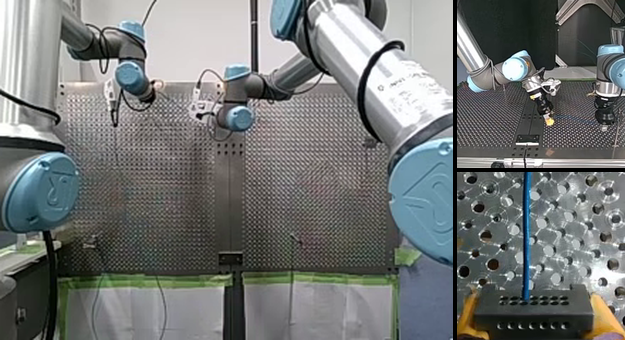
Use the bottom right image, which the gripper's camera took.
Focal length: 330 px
The estimated distance from the surface at (x=471, y=270) to the black connector at (x=533, y=310) is 0.115 m.
By my estimate, the black connector at (x=533, y=310) is 0.110 m from the camera.
As the crow flies, the surface at (x=476, y=335) to the surface at (x=603, y=292) is 0.136 m.
Comparing the surface at (x=476, y=335) with the surface at (x=603, y=292), the object at greater depth is the surface at (x=603, y=292).
As the crow flies, the surface at (x=608, y=184) to the surface at (x=481, y=270) is 0.106 m.
The estimated depth of the surface at (x=514, y=190) from the camera is 0.223 m.
